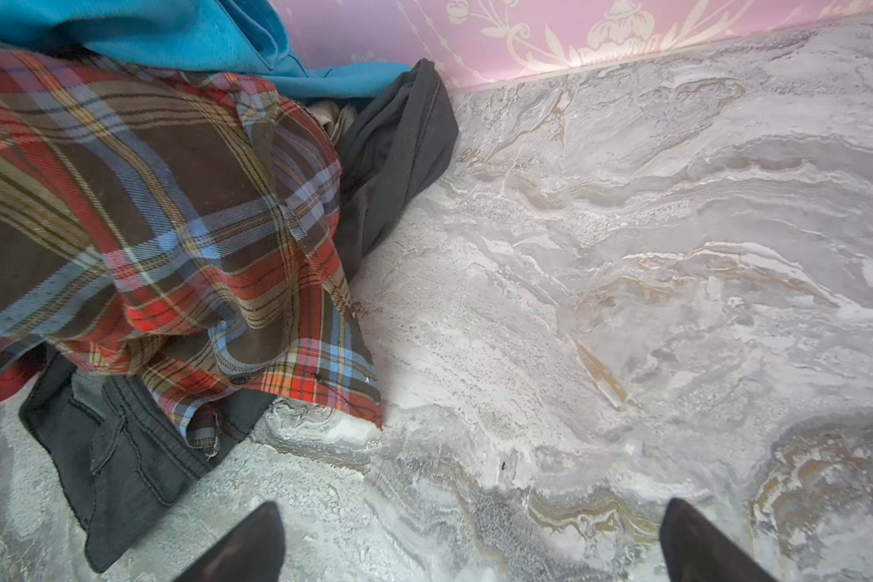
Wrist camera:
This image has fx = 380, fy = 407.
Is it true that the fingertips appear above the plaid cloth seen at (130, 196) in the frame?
no

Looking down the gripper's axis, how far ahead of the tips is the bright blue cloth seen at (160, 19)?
16.4 centimeters

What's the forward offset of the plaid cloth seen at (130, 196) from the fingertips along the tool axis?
10.8 centimeters

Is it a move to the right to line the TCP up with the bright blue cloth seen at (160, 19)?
no

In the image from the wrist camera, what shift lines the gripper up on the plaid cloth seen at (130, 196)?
left 14.4 centimeters; up 5.1 centimeters

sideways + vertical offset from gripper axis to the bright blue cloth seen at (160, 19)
left 14.7 centimeters; up 11.9 centimeters

